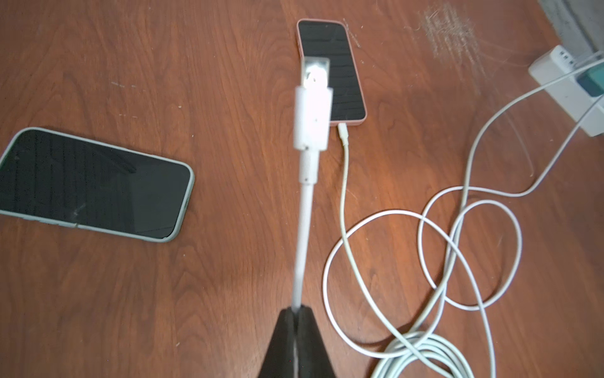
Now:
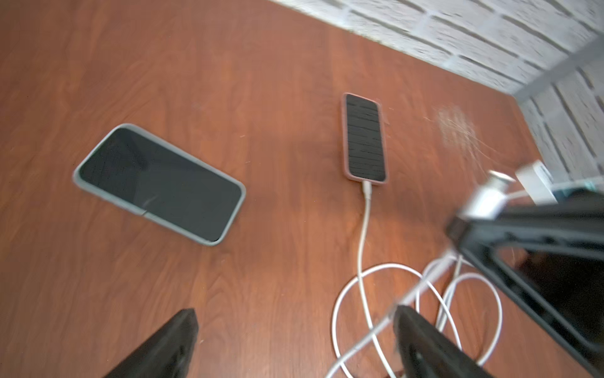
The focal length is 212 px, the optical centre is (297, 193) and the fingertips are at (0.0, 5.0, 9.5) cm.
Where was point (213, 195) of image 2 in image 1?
[156, 185]
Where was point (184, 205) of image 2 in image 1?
[122, 204]
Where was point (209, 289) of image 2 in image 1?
[174, 288]
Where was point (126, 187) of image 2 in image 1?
[48, 201]
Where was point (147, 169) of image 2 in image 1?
[68, 175]
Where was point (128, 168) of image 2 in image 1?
[45, 179]
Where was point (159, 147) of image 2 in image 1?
[74, 145]
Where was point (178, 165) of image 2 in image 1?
[104, 161]
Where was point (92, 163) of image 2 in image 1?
[3, 183]
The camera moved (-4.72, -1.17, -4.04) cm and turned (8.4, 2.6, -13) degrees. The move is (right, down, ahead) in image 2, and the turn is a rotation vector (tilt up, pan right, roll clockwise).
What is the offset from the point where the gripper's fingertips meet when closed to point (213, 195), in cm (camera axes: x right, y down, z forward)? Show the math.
Same point in image 1: (156, 185)
Lens distortion: small
Corrected for the turn = (156, 185) rotated by (-8.4, -2.6, 13) degrees = (145, 183)
Shift in x = 145 - 213 = -68 px
Pixels from centre = 145 - 297 = -152 px
Depth = (focal length * move right - pixels from centre * move ahead) / shift = (212 * (-4.72) - (-152) * (-4.04)) / (-68) = (-1000.64 - 614.08) / (-68) = -1614.72 / (-68) = 23.7 cm
Right of the camera = (x - centre x) * depth / focal length = (213 - 297) * 23.7 / 212 = -9.4 cm
Down from the camera = (y - centre y) * depth / focal length = (195 - 193) * 23.7 / 212 = 0.2 cm
Offset = (right, down, depth) - fingertips = (-9.4, 0.2, 23.7) - (0.0, 5.0, 9.5) = (-9.4, -4.8, 14.2) cm
Between the fingers? no
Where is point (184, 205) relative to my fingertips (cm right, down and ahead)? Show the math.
Same point in image 1: (122, 204)
Lens distortion: small
Corrected for the turn = (122, 204) rotated by (-8.4, -2.6, 13) degrees = (103, 193)
Shift in x = 103 - 184 = -81 px
Pixels from centre = 103 - 297 = -194 px
Depth = (focal length * move right - pixels from centre * move ahead) / shift = (212 * (-4.72) - (-194) * (-4.04)) / (-81) = (-1000.64 - 783.76) / (-81) = -1784.4 / (-81) = 22.0 cm
Right of the camera: about -11.8 cm
Down from the camera: about 1.1 cm
Offset = (right, down, depth) - fingertips = (-11.8, 1.1, 22.0) - (0.0, 5.0, 9.5) = (-11.8, -3.9, 12.5) cm
Between the fingers? no
